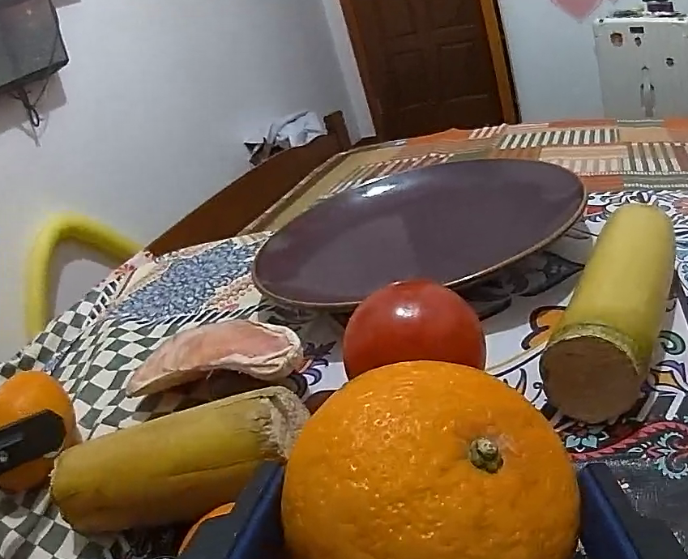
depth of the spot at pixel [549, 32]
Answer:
Around 70.3 inches.
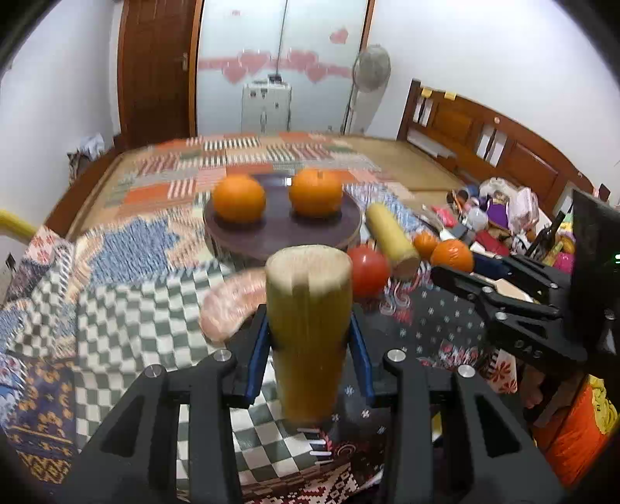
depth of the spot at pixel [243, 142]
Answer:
Around 42.9 inches.
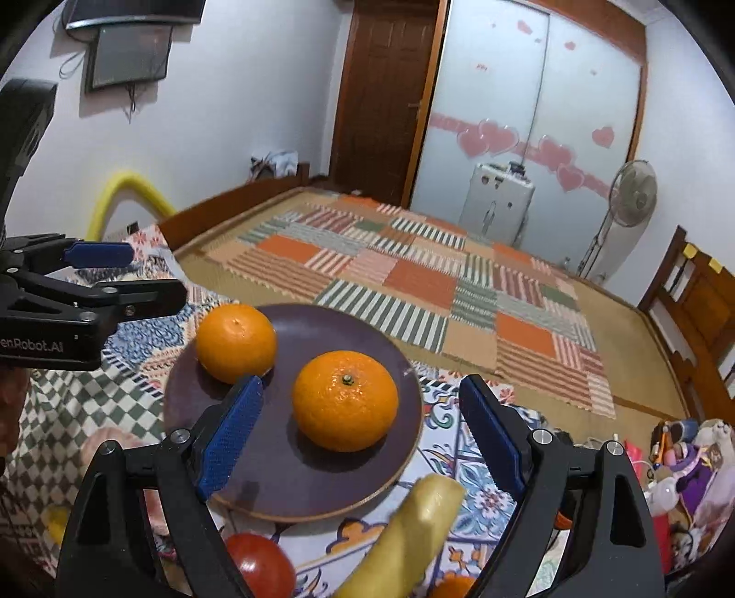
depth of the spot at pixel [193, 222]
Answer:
Around 28.9 inches.
